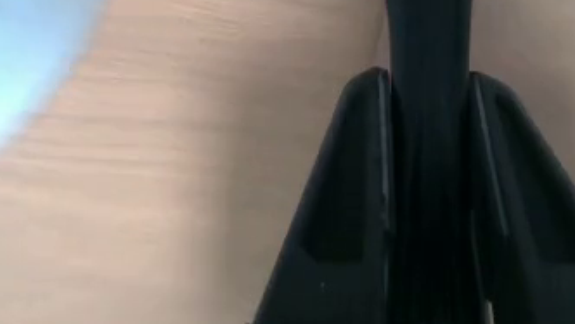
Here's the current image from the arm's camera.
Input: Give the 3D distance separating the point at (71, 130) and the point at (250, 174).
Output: 5.5 centimeters.
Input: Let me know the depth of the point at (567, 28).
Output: 16.7 centimeters.
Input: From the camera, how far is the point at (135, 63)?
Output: 18.4 centimeters.
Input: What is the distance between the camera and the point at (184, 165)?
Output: 17.5 centimeters.
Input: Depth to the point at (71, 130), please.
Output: 18.2 centimeters.
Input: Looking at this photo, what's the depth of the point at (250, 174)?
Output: 17.2 centimeters.
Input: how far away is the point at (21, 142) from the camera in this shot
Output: 18.3 centimeters.
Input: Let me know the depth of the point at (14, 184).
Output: 18.1 centimeters.
